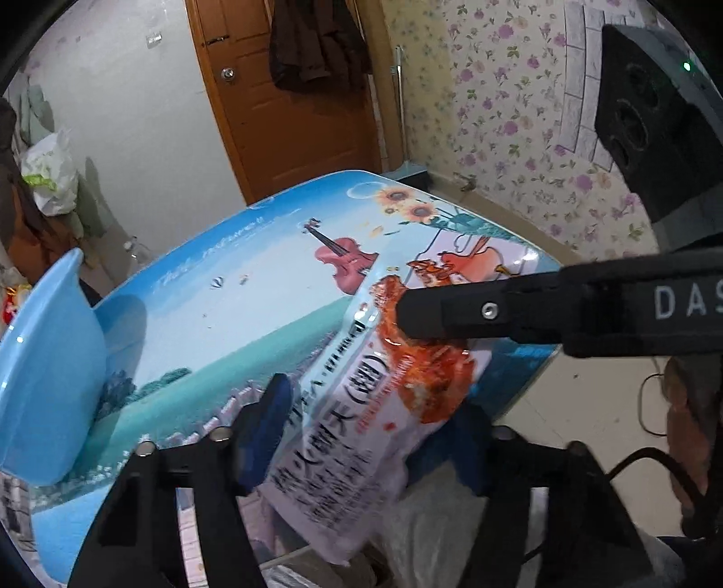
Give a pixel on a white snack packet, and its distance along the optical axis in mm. (362, 421), 104 millimeters
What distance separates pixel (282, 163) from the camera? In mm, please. approximately 1391 millimeters
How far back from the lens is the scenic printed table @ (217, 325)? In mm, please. approximately 188 millimeters
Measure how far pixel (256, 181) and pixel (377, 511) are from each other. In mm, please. approximately 1626 millimeters
